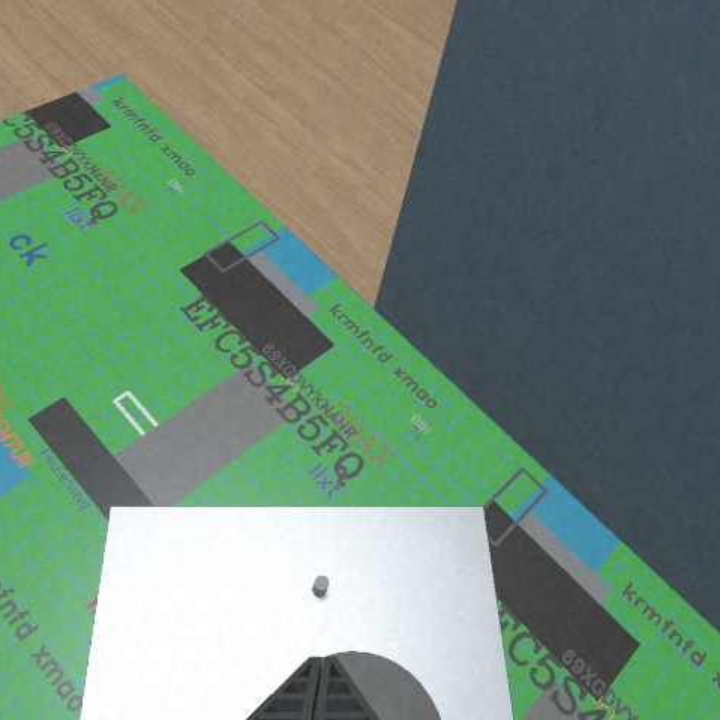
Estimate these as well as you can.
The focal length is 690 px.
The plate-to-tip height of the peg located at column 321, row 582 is 1 cm.
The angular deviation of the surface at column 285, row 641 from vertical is 90°.
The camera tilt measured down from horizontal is 57°.
